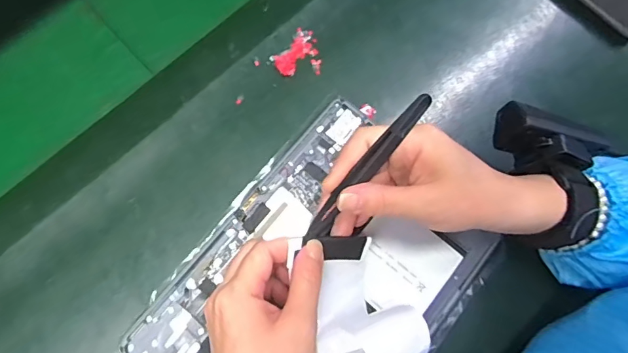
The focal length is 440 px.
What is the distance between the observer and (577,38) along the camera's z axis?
430 millimetres

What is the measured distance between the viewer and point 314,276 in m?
0.275

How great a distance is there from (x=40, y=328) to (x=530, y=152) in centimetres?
38.6

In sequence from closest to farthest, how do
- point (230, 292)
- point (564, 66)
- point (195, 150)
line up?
1. point (230, 292)
2. point (195, 150)
3. point (564, 66)

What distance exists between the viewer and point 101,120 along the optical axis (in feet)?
1.235

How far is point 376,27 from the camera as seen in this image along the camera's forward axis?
0.419 meters

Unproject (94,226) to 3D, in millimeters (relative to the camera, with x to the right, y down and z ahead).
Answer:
(-181, 41, 349)

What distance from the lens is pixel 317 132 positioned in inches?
14.23

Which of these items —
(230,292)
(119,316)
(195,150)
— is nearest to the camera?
(230,292)

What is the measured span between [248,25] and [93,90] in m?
0.155

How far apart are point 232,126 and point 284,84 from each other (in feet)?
0.200

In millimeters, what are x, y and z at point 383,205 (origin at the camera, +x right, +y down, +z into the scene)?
(40, 16, 264)

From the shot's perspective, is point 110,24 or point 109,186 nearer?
point 109,186

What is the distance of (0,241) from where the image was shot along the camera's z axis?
34.3cm

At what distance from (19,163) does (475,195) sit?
361 mm

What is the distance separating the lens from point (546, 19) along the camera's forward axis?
0.432m

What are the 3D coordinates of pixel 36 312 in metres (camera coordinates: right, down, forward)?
(-0.217, 0.106, 0.331)

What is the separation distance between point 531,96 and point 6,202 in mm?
468

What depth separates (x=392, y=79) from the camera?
0.411 meters

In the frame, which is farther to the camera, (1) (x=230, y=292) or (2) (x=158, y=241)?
(2) (x=158, y=241)

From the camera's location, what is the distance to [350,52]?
0.409m

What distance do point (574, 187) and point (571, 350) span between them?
0.327ft

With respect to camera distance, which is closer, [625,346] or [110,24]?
[625,346]
